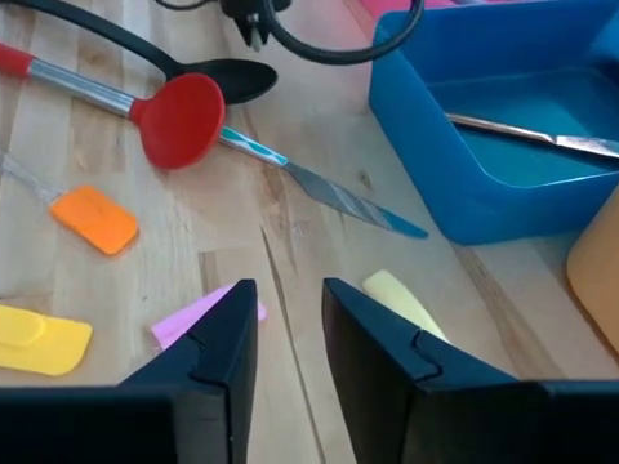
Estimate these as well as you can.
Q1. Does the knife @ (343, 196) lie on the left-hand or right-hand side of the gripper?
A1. right

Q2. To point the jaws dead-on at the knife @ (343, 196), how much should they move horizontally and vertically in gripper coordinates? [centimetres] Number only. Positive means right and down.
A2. [5.0, 2.8]

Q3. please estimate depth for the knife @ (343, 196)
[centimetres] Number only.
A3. 29.8

